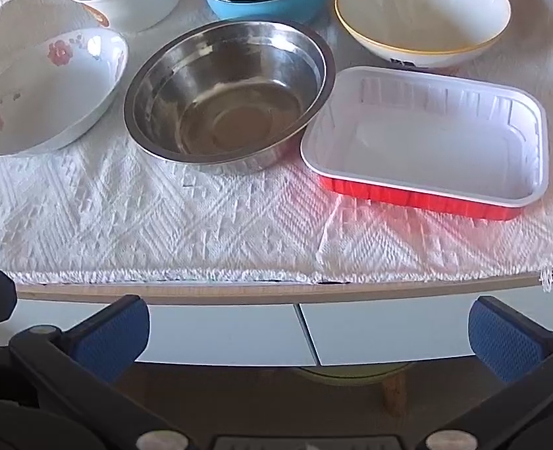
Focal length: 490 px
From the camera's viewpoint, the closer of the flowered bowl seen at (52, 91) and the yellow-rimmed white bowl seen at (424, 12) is the yellow-rimmed white bowl.
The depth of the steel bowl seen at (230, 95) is 441 mm.
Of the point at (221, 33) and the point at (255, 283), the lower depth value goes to the point at (255, 283).
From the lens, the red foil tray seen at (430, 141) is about 374 mm away.
